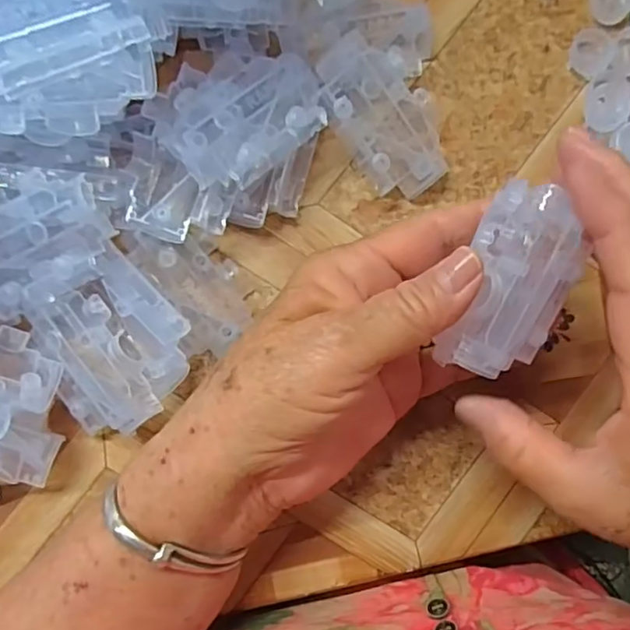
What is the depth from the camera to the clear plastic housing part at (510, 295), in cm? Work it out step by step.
Opposite edges: (555, 184), (481, 377)
Actual span across the line of sight ≈ 7.7 cm
Span in pixels = √((555 − 481)² + (377 − 184)²) = 207 px
Focal length ≈ 590 px
Depth = focal length × actual span / span in pixels = 590 × 7.7 / 207 = 21.9 cm
